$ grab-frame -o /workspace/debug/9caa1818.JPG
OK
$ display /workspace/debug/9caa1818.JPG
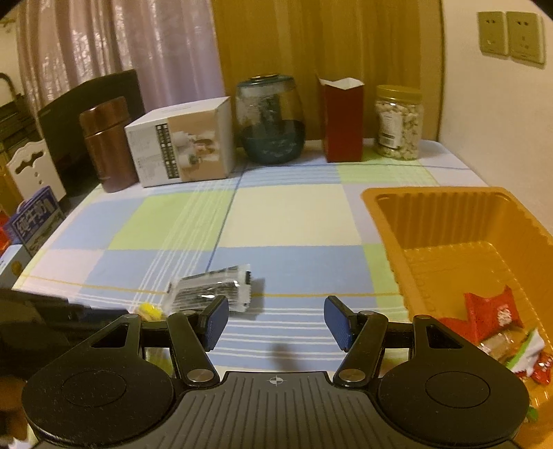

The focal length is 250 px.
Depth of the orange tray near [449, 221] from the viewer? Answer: The camera is 9.5 in from the orange tray near [449, 221].
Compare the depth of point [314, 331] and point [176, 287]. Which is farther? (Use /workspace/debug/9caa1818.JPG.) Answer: That would be point [176, 287].
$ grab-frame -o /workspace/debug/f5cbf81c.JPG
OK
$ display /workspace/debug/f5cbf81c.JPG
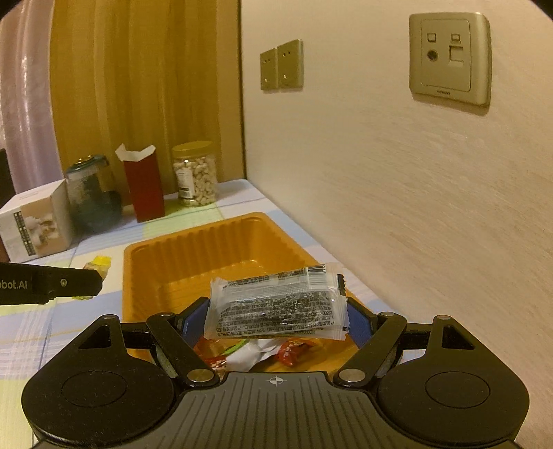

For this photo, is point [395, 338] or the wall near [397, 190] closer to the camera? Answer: Point [395, 338], I think.
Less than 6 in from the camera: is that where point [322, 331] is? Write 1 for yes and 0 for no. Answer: 1
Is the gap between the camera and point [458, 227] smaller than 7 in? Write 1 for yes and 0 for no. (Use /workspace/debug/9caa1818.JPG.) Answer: 0
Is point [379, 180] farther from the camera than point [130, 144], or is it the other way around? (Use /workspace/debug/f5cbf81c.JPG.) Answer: point [130, 144]
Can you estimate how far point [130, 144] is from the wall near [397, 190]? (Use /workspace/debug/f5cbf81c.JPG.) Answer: My estimate is 23.3 in.
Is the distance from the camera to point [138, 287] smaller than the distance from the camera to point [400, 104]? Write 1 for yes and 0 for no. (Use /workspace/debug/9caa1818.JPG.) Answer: 1
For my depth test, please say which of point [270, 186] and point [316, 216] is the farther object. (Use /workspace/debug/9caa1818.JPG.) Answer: Point [270, 186] is further away.
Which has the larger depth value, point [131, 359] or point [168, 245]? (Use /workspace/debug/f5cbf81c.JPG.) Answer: That's point [168, 245].
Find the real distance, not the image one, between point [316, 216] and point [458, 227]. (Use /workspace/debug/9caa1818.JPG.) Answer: Looks like 7.1 in.
